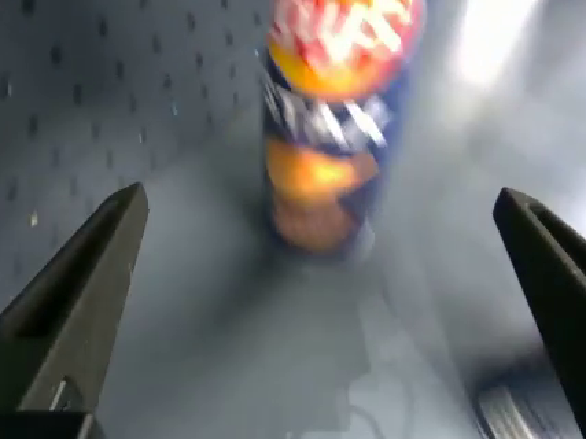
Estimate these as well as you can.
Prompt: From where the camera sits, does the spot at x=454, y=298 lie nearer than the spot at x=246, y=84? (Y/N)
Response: Y

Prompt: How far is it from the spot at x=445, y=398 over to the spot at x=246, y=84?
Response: ~23.7 cm

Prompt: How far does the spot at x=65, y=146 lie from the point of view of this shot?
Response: ~24.7 cm

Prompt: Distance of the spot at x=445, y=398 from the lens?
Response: ~22.5 cm

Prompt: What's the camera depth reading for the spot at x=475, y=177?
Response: ~29.8 cm

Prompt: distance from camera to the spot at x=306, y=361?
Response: ~23.8 cm

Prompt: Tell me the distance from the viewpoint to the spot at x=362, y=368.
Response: ~23.5 cm

